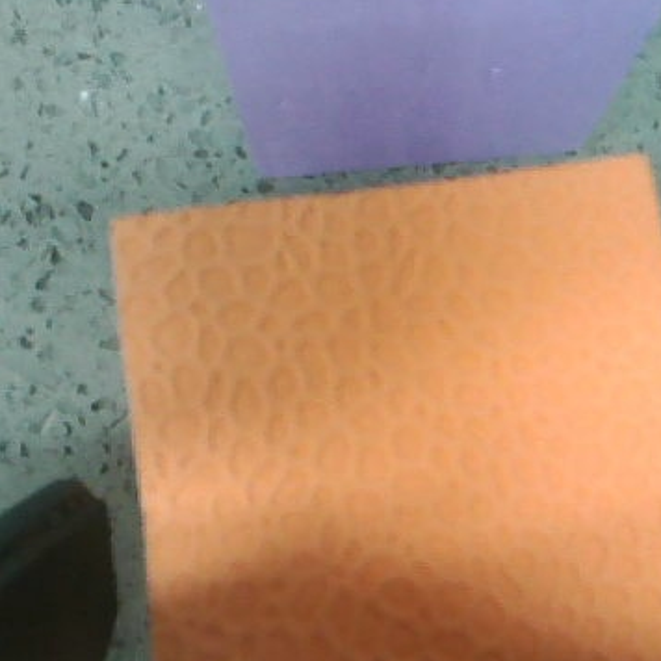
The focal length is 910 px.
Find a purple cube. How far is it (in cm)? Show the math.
Location: (387, 45)
Edge pixels: (223, 50), (637, 50)
Apparent size = 637 - 223 = 414 px
Actual size ≈ 5.9 cm
Depth = focal length * actual size / apparent size = 910 * 5.9 / 414 = 13.0 cm
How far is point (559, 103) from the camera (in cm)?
14.6
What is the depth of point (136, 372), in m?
0.10
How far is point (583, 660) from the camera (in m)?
0.09
